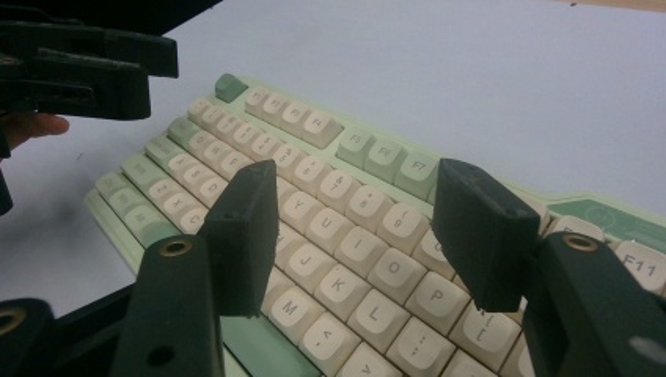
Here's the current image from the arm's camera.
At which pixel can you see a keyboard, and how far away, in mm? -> (299, 118), 200 mm
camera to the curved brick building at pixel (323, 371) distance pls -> not in frame
